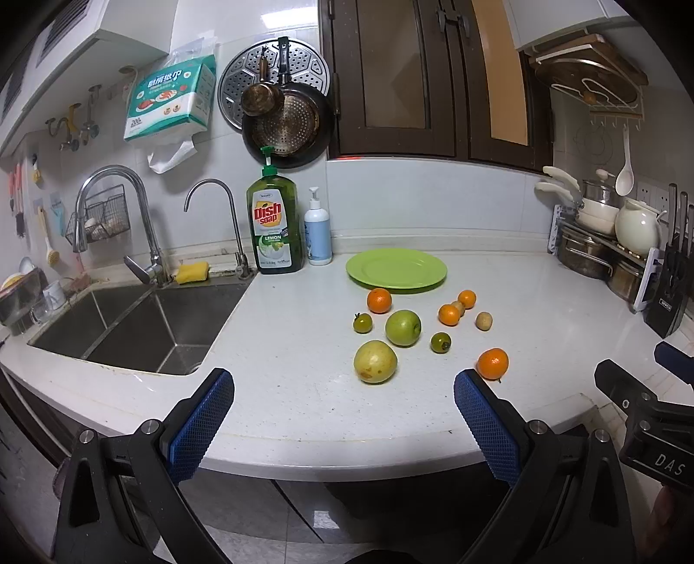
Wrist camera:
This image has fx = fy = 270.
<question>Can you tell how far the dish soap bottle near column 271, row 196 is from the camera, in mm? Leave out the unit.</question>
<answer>522</answer>
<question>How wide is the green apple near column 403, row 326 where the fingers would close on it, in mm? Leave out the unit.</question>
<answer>50</answer>
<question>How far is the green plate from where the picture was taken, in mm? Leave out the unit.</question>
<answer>586</answer>
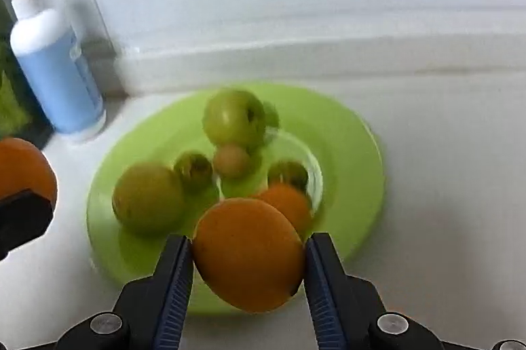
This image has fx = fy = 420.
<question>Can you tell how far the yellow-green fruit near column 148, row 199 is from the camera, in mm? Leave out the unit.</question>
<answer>263</answer>
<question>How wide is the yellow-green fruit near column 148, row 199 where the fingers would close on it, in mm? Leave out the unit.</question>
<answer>49</answer>
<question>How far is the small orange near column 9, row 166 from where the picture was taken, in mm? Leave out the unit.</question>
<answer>137</answer>
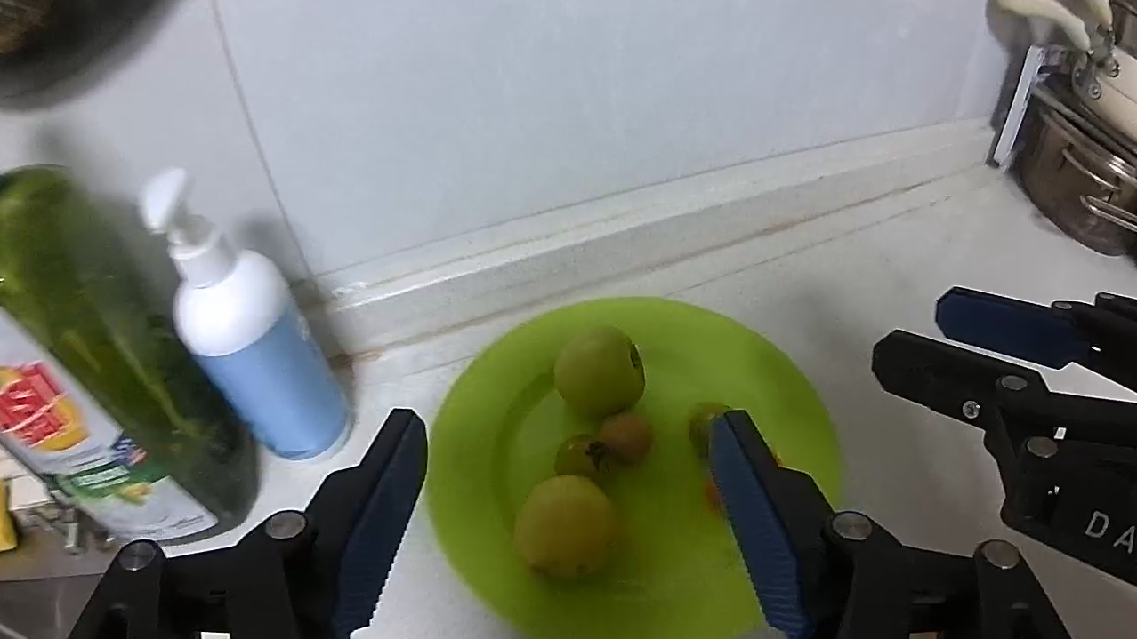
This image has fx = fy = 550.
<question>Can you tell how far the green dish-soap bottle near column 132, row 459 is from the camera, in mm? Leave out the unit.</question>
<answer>183</answer>
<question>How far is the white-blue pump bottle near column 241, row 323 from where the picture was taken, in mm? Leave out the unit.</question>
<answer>210</answer>
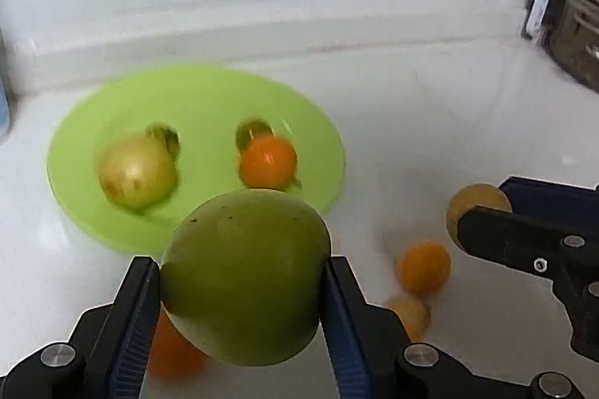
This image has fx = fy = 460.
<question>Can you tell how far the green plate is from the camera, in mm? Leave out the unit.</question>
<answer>403</answer>
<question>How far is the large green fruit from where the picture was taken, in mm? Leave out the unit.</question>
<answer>102</answer>
